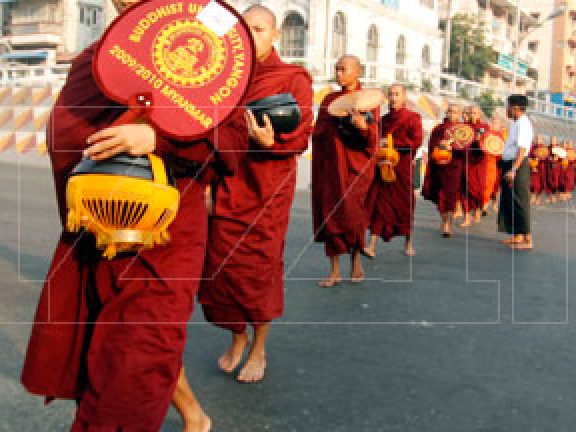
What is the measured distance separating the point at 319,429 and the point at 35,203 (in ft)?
30.1

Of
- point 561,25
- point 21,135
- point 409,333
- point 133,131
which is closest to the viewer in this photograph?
point 133,131

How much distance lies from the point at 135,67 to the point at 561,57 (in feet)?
230

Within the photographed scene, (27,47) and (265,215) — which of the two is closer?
(265,215)

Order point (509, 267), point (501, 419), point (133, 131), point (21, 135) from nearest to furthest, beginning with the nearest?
point (133, 131) < point (501, 419) < point (509, 267) < point (21, 135)

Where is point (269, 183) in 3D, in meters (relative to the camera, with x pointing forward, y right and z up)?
(3.39, -0.09, 0.15)

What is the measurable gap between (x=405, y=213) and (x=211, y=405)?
13.5ft

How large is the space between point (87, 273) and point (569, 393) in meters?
2.29

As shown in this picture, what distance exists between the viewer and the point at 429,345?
13.3 feet

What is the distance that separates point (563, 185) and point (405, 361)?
1662cm

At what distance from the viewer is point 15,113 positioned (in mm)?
24594

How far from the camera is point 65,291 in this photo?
7.16 feet

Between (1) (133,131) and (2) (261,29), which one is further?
(2) (261,29)

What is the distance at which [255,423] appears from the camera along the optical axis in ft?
9.60

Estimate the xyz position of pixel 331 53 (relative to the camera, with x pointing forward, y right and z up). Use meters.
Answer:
(28.80, 1.74, 6.51)

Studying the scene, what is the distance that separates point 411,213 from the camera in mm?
6877

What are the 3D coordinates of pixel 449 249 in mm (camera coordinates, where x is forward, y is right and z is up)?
(8004, 1805, -369)

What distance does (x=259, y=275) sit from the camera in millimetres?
3386

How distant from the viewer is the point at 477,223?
1126 centimetres

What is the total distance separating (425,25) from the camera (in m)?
36.4

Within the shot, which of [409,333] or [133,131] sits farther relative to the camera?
[409,333]

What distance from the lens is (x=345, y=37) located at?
2982 cm

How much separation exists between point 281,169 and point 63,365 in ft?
5.20
